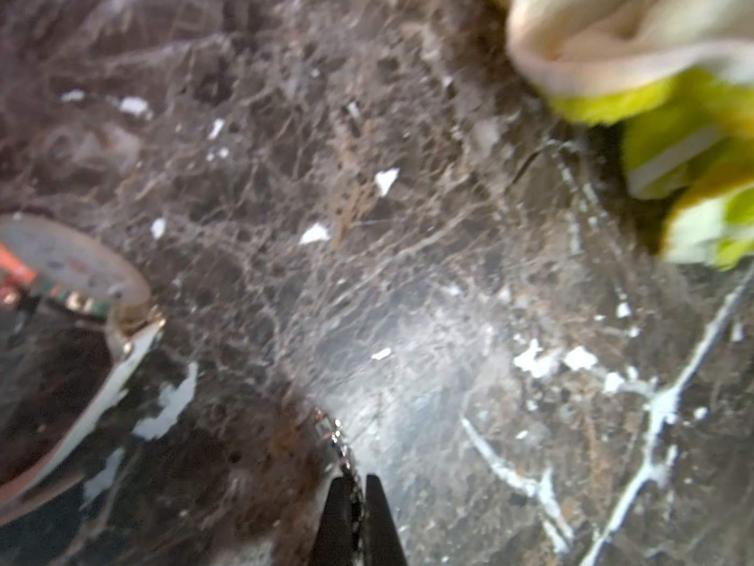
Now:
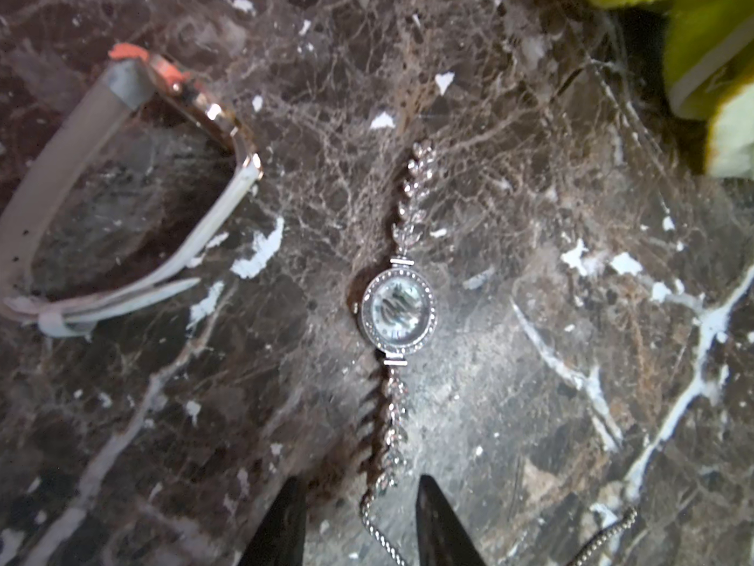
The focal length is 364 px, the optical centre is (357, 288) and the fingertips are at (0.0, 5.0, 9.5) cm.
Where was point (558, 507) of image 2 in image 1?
out of view
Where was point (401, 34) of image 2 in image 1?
[335, 129]
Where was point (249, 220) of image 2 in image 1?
[154, 370]
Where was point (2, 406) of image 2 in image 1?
out of view
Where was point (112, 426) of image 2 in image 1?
out of view
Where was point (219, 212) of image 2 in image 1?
[99, 404]
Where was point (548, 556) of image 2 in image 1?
out of view
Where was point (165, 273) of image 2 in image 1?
[36, 480]
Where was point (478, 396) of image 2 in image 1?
[425, 524]
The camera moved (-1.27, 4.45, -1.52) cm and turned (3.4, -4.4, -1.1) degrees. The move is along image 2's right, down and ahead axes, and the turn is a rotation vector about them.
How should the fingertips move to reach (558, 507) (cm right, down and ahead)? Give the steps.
In image 1: out of view, so can't triangulate
Estimated depth ~ 13.5 cm
Right of the camera ~ 7.5 cm
Down from the camera ~ 7.6 cm
Offset = (right, down, depth) - fingertips = (7.5, 7.6, 13.5) - (0.0, 5.0, 9.5) = (7.5, 2.6, 4.0) cm
Would the fingertips close on that exact spot? no
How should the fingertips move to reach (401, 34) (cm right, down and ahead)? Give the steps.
In image 1: (335, 129)
Lens distortion: small
With the camera's turn undone = (335, 129) rotated by (-3.4, 4.4, 1.1) degrees = (366, 154)
Parallax in y = 154 - 34 = 120 px
Pixels from centre = 154 - 288 = -134 px
Depth = (focal length * move down - pixels from centre * move ahead) / parallax = (364 * 4.45 - (-134) * (-1.52)) / 120 = (1619.8 - 203.68) / 120 = 1416.12 / 120 = 11.8 cm
Right of the camera ~ 1.4 cm
Down from the camera ~ -7.7 cm
Offset = (right, down, depth) - fingertips = (1.4, -7.7, 11.8) - (0.0, 5.0, 9.5) = (1.4, -12.7, 2.3) cm
Would the fingertips close on that exact spot? no
